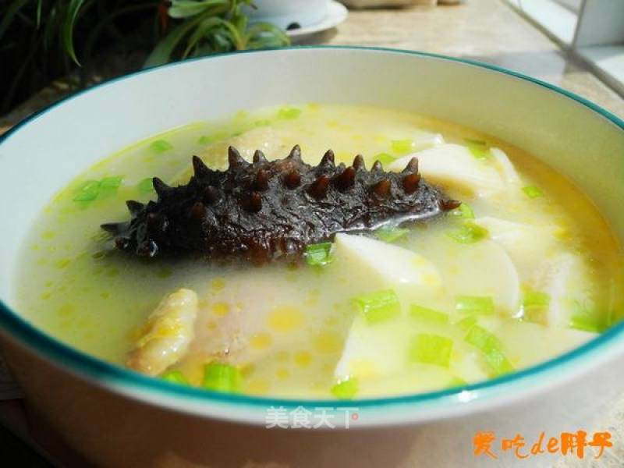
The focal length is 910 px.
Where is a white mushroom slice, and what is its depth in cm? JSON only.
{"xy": [455, 169], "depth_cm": 26.2}
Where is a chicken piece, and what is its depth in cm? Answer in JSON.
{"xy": [165, 334], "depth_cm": 20.1}
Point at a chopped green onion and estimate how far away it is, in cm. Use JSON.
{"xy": [489, 349], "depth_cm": 20.3}
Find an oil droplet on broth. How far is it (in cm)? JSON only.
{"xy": [286, 319], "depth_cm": 21.4}
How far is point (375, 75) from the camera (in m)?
0.306
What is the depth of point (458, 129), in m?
0.299
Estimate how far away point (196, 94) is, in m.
0.299
